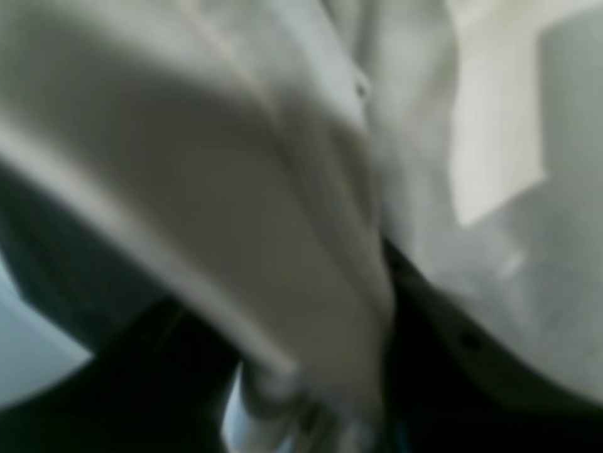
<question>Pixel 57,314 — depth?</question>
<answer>16.0 inches.</answer>
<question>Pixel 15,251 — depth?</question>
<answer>14.6 inches.</answer>
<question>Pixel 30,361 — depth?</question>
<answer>20.1 inches.</answer>
